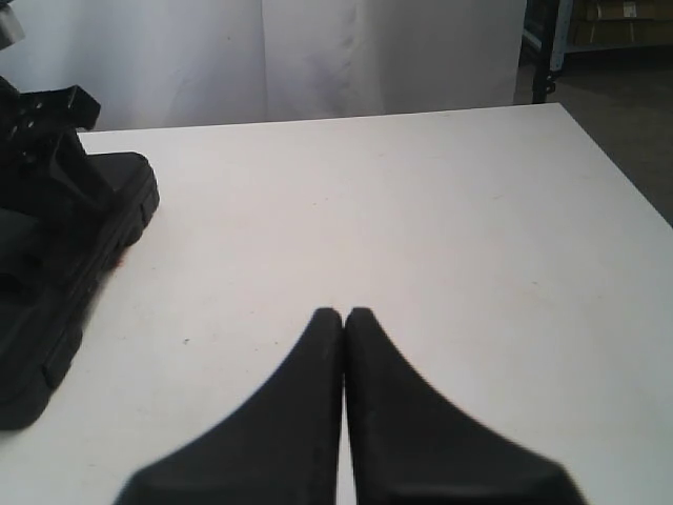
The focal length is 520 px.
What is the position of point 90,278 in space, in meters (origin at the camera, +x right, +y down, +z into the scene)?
(-0.178, 0.034, 0.381)

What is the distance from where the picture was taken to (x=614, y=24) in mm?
2424

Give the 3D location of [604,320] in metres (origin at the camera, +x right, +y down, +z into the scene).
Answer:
(0.184, 0.061, 0.358)

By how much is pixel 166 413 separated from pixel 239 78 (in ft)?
1.891

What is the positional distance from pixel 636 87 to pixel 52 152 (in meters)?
2.611

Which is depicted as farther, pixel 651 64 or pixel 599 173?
pixel 651 64

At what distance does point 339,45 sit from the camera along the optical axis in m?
0.760

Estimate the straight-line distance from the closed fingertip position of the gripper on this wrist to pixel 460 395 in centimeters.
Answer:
22.0

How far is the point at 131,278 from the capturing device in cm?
42.8

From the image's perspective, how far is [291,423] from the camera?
0.229 ft

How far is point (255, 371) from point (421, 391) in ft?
0.910

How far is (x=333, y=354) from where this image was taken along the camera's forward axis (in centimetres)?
9.3

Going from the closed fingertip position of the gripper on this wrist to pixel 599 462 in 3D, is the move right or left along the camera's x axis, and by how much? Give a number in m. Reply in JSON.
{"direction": "right", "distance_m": 0.138}

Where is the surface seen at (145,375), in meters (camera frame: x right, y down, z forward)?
(-0.125, 0.095, 0.345)

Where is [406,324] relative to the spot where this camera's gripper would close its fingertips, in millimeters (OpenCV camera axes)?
(49, 32, 246)

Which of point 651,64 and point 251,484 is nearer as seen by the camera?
point 251,484

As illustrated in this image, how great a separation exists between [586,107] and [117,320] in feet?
7.538

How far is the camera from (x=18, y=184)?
1.141 ft

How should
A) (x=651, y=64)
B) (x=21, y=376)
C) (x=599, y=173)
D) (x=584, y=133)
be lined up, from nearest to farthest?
(x=21, y=376)
(x=599, y=173)
(x=584, y=133)
(x=651, y=64)

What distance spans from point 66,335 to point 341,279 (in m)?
0.195

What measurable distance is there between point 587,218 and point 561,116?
8.77 inches

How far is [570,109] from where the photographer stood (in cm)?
222.4

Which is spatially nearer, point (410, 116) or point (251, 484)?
point (251, 484)

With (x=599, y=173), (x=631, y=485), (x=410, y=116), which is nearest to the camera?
(x=631, y=485)

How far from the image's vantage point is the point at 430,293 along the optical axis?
1.284ft

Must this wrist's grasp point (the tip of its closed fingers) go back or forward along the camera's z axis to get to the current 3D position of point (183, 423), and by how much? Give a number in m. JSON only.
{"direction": "forward", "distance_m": 0.192}

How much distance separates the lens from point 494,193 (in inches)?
19.62
